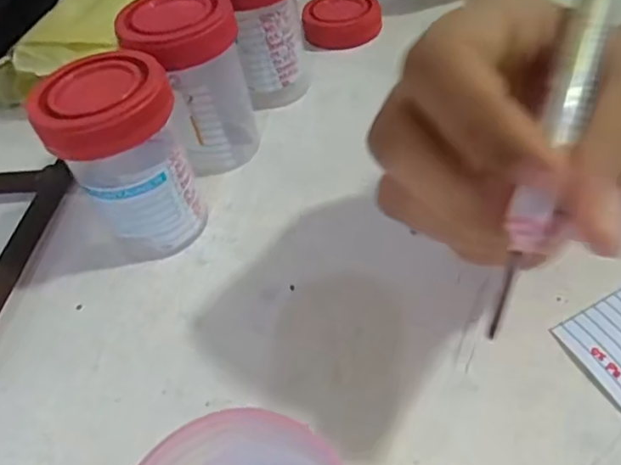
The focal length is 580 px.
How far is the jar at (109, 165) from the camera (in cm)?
20.5
